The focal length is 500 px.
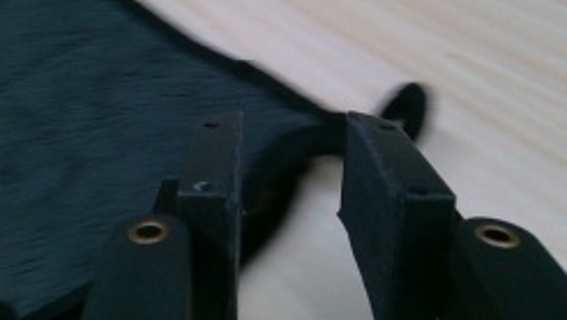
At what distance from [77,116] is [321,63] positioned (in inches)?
3.96

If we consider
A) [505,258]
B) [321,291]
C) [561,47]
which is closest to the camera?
[505,258]

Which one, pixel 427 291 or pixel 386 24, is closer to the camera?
pixel 427 291

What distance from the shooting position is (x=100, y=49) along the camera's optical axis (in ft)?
0.664

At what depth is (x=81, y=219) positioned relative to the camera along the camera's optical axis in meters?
0.165

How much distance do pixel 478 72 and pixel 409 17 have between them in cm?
3.9

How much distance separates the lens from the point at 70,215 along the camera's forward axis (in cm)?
16.6

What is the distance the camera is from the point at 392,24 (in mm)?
222

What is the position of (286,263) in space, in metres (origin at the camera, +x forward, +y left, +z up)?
(0.163, -0.001, -0.032)

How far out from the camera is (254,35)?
0.709 feet

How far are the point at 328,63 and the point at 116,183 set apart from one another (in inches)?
3.86

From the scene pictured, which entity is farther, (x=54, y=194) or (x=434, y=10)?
(x=434, y=10)

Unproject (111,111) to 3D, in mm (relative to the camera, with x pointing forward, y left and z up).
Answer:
(188, 66, 19)

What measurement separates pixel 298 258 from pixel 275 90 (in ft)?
0.212

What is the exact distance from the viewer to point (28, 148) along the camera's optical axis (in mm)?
178

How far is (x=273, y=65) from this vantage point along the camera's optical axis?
0.207 meters

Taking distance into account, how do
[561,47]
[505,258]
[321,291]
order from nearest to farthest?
[505,258]
[321,291]
[561,47]

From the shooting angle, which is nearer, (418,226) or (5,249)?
(418,226)

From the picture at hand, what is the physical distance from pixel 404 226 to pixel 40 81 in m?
0.169

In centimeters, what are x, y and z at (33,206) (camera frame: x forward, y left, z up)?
(16.7, 8.6, -1.6)

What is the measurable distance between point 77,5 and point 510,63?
0.612ft

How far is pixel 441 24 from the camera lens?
0.730 feet

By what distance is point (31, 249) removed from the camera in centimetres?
15.9
